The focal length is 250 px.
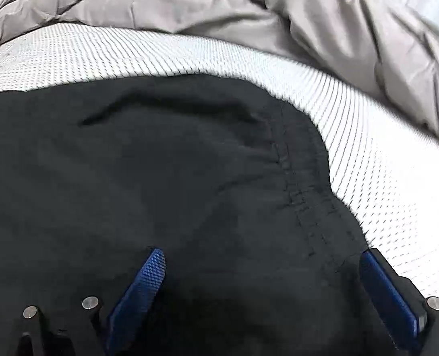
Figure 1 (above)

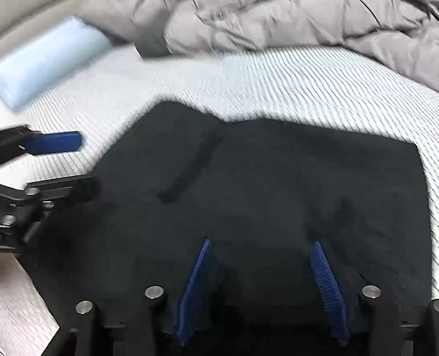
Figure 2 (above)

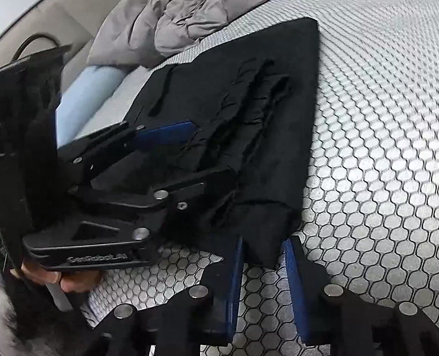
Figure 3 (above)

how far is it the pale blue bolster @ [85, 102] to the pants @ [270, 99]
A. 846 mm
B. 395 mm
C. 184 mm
A.
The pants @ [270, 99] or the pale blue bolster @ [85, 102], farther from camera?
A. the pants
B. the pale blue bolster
B.
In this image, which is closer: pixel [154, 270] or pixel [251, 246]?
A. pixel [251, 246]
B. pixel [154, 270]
A.
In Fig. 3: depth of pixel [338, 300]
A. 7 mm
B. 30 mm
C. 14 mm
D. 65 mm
D.
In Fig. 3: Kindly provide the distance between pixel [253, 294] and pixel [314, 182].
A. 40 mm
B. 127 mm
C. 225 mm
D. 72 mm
D.
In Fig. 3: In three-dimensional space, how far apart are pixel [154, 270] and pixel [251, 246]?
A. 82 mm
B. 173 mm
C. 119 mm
A.
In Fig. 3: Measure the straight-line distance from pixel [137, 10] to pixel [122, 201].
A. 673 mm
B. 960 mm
B.
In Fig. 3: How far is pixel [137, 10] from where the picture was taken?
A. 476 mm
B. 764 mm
B.
